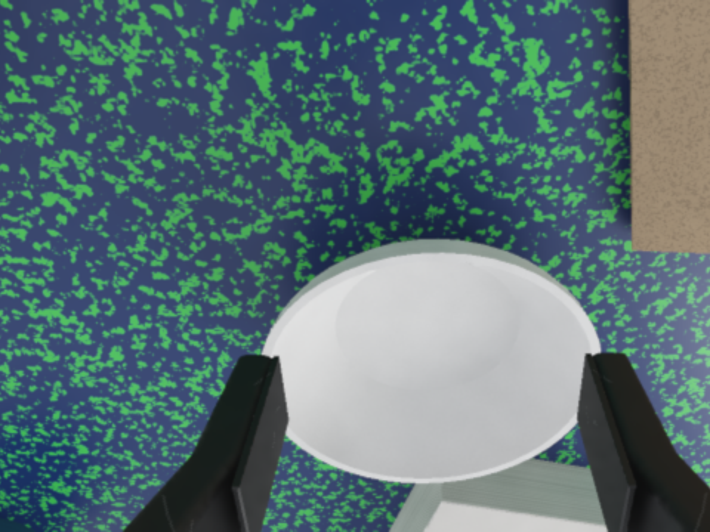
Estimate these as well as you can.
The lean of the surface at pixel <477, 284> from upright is 90 deg.
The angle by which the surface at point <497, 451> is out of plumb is 17 deg.
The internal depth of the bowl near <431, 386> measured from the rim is 0.024 m.
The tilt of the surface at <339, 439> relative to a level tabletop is 65 deg.
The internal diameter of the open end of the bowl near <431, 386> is 0.097 m.
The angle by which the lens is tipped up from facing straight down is 39 deg.
